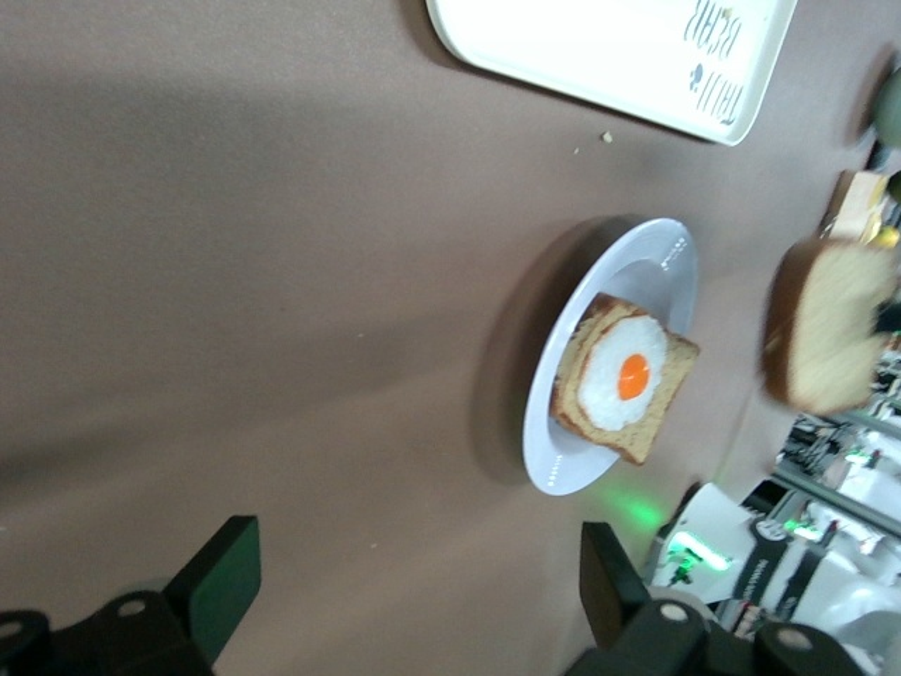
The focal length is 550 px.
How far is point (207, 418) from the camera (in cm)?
22.1
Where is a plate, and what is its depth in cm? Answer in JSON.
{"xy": [563, 444], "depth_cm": 41.4}
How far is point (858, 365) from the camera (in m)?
0.312
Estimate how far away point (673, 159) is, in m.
0.419
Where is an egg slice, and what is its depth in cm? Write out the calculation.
Location: (627, 379)
Edges: (595, 425), (650, 317)
Apparent size = √((650 - 595)² + (425 - 317)²) = 121 px
Real size ≈ 9.0 cm
Distance from the camera = focal length · real size / apparent size = 550 · 9.0 / 121 = 40.9 cm
